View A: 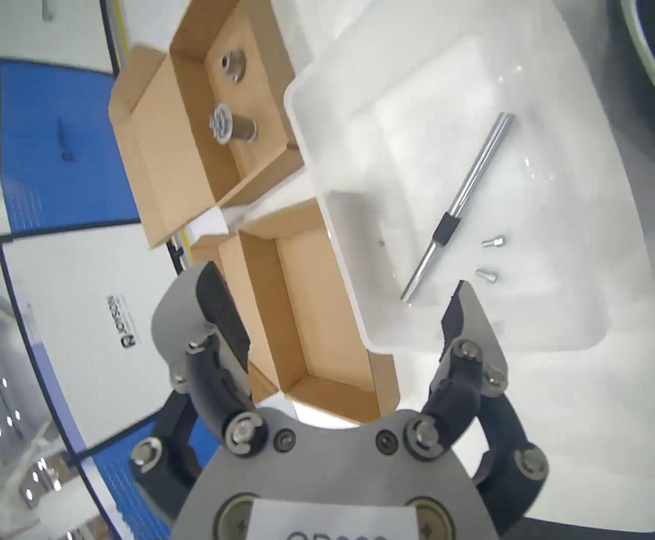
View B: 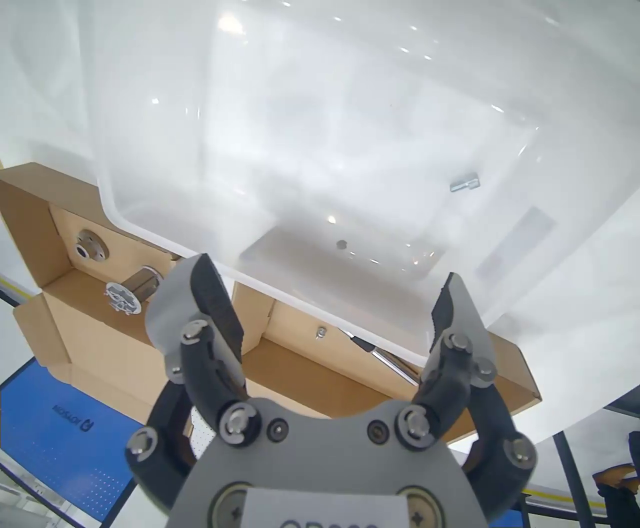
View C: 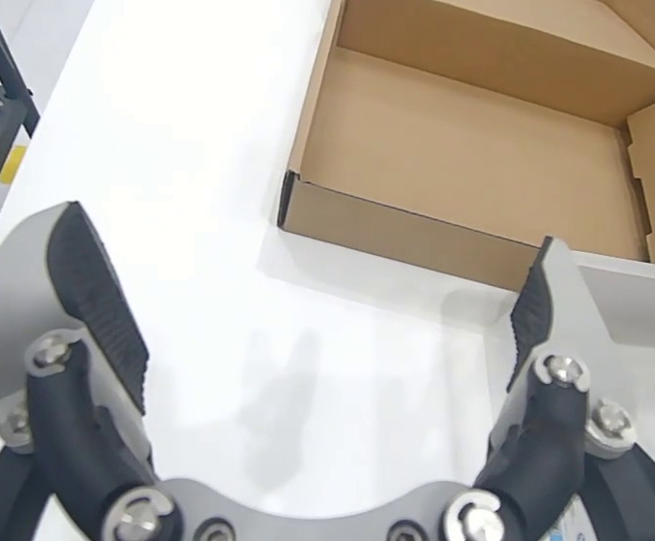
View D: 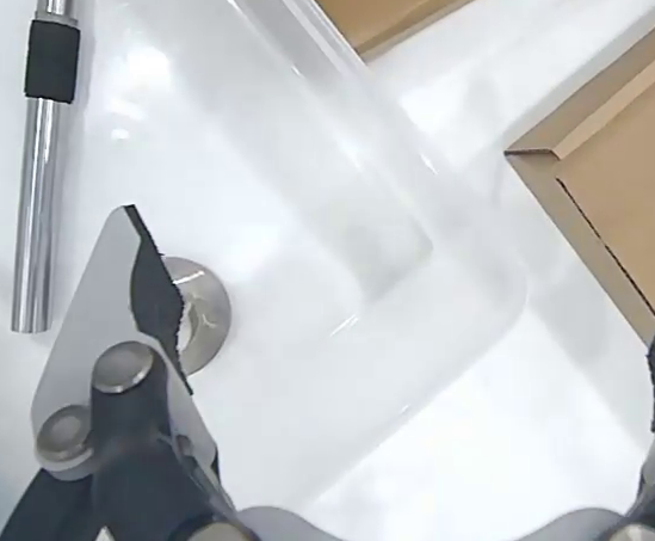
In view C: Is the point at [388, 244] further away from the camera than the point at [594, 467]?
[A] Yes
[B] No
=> A
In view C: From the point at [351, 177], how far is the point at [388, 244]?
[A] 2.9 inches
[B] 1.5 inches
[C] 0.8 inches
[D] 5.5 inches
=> A
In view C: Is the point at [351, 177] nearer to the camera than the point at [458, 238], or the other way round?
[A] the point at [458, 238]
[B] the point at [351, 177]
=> A
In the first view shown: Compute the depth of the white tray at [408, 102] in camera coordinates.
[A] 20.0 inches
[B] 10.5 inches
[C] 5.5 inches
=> B
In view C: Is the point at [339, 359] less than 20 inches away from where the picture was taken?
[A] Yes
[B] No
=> A
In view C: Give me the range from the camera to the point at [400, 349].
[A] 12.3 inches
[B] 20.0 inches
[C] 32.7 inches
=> A
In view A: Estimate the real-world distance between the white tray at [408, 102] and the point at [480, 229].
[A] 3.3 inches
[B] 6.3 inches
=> B
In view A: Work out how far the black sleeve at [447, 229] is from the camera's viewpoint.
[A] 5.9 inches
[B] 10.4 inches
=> B
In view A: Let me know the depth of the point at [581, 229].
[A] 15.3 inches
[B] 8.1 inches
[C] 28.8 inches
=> B
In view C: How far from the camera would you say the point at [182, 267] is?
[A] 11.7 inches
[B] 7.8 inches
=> A
